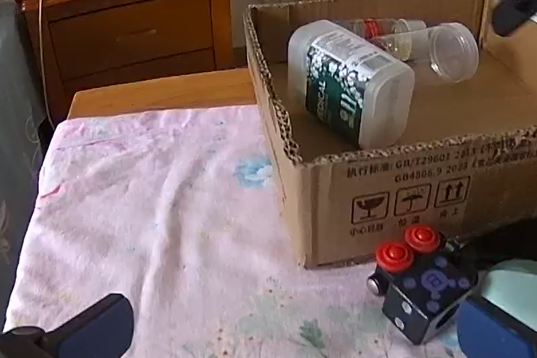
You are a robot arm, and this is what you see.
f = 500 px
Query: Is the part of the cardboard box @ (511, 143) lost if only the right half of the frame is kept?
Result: no
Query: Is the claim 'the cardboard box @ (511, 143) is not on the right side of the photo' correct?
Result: no
